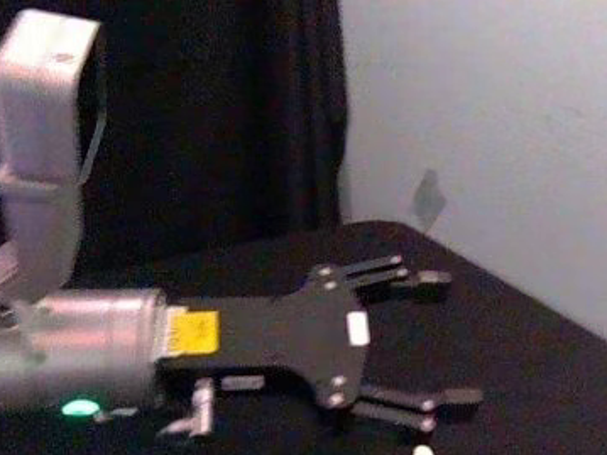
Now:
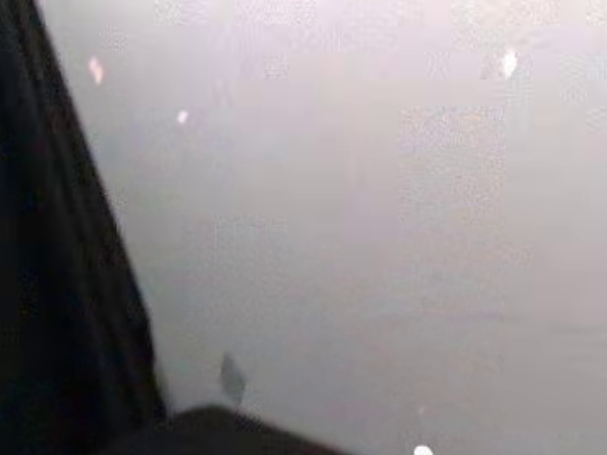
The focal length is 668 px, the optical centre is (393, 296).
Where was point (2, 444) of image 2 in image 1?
[186, 207]
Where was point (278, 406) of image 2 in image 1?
[475, 237]
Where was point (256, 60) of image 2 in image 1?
out of view
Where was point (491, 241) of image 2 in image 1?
out of view
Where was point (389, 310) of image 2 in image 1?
out of view
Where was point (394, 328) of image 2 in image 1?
out of view
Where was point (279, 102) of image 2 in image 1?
out of view
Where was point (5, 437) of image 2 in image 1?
[190, 202]
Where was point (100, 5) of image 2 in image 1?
out of view
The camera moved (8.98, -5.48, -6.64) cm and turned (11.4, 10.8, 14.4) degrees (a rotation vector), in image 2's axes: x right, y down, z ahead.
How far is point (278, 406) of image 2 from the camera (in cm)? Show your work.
Match in image 1: (475, 237)
Lens distortion: small
Corrected for the turn = (475, 237) rotated by (-11.4, -10.8, -14.4) degrees = (349, 367)
Parallax in x = 349 - 278 = 71 px
Pixels from centre = 349 - 393 = -44 px
Depth = (focal length * move right - pixels from centre * move ahead) / parallax = (668 * 8.98 - (-44) * (-6.64)) / 71 = (5998.64 - 292.16) / 71 = 5706.48 / 71 = 80.4 cm
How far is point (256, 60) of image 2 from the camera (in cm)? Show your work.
Match in image 1: out of view, so can't triangulate
Depth by eye ≈ 60.8 cm
